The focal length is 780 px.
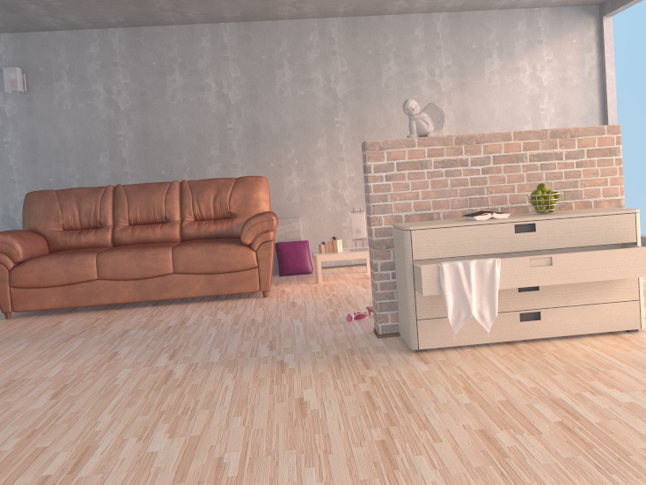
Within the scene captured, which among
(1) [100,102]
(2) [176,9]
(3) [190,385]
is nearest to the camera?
(3) [190,385]

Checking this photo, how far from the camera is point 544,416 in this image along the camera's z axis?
2639 mm

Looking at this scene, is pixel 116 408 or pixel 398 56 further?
pixel 398 56

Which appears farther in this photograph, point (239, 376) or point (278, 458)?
point (239, 376)

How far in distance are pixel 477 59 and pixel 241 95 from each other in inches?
93.9

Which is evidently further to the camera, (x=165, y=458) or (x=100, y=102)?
(x=100, y=102)

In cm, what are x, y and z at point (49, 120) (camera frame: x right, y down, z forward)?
(-260, -117, 760)

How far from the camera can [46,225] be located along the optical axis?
6629 millimetres

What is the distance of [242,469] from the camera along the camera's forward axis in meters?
2.40

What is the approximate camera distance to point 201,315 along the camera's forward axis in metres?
5.46

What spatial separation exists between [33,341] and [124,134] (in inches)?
125

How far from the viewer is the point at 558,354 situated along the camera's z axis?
138 inches

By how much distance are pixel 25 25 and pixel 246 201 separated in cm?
268

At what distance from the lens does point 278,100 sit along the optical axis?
25.2 feet

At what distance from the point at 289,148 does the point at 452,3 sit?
82.5 inches

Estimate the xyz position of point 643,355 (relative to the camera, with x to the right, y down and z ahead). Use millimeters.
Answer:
(1404, 494, 3352)

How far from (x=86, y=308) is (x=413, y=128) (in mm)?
3330

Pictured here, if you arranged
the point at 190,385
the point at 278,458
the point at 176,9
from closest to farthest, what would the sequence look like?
1. the point at 278,458
2. the point at 190,385
3. the point at 176,9

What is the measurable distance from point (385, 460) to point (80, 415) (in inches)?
54.9

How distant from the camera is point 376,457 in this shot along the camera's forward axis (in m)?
2.40

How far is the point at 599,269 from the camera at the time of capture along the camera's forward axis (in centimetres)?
355

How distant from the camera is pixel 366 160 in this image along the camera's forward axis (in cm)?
412

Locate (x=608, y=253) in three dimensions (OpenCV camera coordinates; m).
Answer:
(1.32, 0.05, 3.54)
